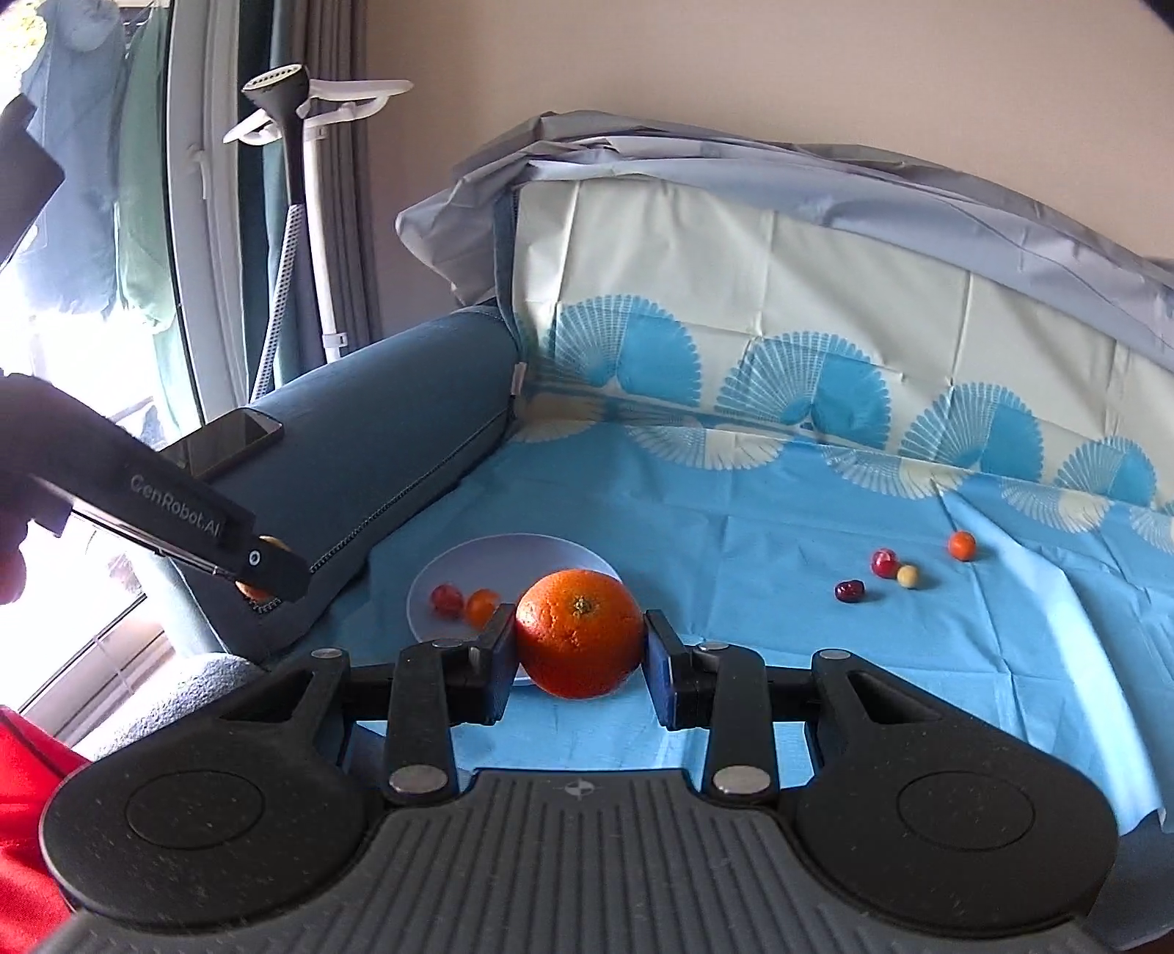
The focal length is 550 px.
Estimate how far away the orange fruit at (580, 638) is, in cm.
13.2
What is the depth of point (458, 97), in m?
0.891
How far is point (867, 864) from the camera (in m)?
0.040
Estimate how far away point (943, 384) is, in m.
0.691
